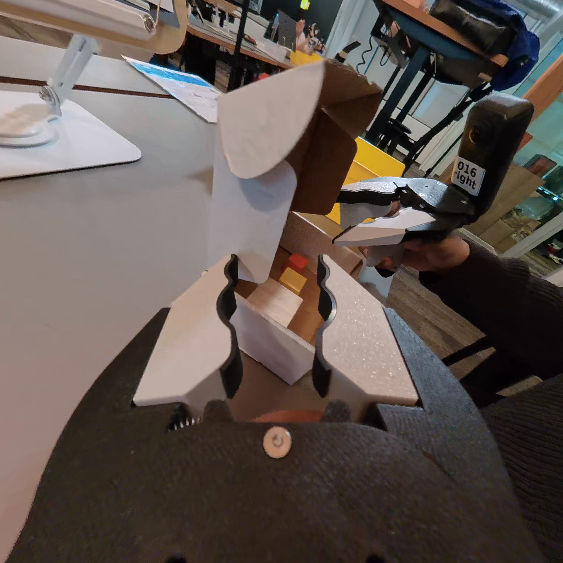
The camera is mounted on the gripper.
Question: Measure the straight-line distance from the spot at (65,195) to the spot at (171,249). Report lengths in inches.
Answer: 4.5 inches

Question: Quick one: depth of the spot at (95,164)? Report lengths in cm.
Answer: 27.4 centimetres

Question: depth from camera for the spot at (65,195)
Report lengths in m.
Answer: 0.233 metres

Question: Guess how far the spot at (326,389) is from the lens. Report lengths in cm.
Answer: 7.6 centimetres

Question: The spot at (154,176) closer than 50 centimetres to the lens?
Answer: yes

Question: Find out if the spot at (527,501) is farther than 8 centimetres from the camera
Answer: yes

